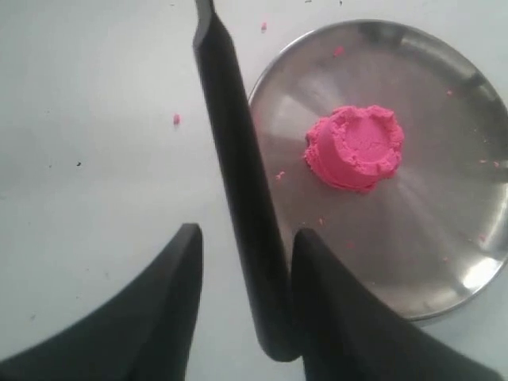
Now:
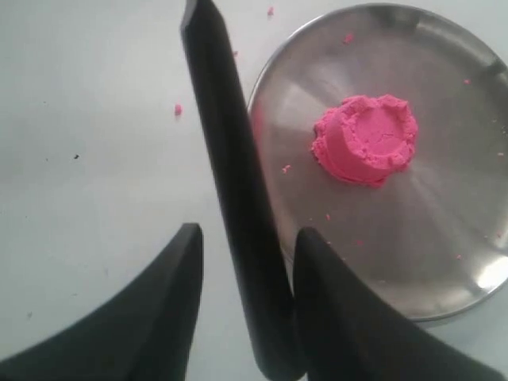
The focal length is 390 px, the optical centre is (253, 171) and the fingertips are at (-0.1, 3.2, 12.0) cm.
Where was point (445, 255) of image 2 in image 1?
[432, 258]
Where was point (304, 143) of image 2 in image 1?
[297, 151]
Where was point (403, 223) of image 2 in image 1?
[392, 227]
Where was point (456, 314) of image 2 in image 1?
[444, 314]
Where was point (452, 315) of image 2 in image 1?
[440, 314]
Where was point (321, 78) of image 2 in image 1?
[312, 90]
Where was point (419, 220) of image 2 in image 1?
[407, 224]
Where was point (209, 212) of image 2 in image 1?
[207, 216]
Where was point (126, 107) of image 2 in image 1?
[127, 116]
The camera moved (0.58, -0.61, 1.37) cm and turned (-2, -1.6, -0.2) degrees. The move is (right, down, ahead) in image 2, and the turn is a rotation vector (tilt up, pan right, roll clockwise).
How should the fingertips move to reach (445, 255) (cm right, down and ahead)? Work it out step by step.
In image 1: (432, 258)
Lens distortion: small
Without the rotation = (432, 258) rotated by (2, 1.6, 0.2) degrees = (444, 246)
Parallax in y = 246 - 255 = -9 px, too small to triangulate
Depth by eye ~ 32.3 cm
Right of the camera ~ 15.7 cm
Down from the camera ~ 6.9 cm
Offset = (right, down, depth) - fingertips = (15.7, 6.9, 32.3) - (-0.1, 3.2, 12.0) = (15.8, 3.7, 20.3) cm
Would the fingertips close on that exact spot? no
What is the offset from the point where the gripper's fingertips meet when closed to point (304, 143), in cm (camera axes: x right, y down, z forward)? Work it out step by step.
In image 1: (297, 151)
Lens distortion: small
Without the rotation = (297, 151) rotated by (2, 1.6, 0.2) degrees = (308, 137)
Parallax in y = 137 - 143 = -6 px, too small to triangulate
Depth by eye ~ 33.9 cm
Right of the camera = (x - centre x) * depth / focal length = (304 - 253) * 33.9 / 390 = 4.4 cm
Down from the camera = (y - centre y) * depth / focal length = (143 - 171) * 33.9 / 390 = -2.4 cm
Offset = (right, down, depth) - fingertips = (4.4, -2.4, 33.9) - (-0.1, 3.2, 12.0) = (4.5, -5.6, 21.9) cm
Would the fingertips close on that exact spot? no
